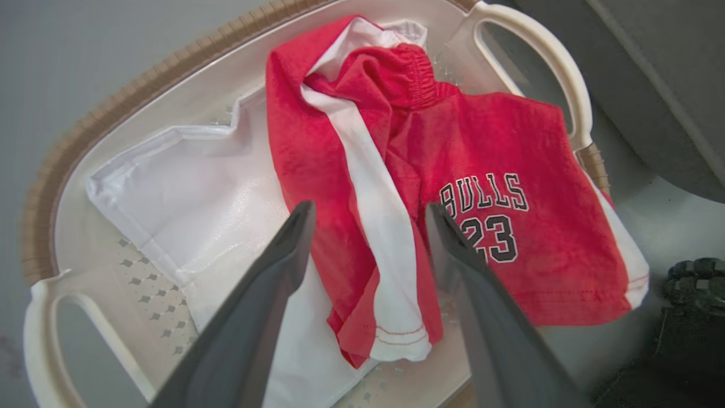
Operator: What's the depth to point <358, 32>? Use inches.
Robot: About 6.8 in.
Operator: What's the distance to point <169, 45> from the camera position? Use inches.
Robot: About 11.3 in.
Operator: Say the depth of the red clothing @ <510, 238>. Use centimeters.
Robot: About 17.8 cm.
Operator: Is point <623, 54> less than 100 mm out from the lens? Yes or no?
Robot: No.
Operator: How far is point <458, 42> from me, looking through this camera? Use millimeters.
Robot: About 197 mm.
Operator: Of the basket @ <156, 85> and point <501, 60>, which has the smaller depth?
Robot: The basket @ <156, 85>.
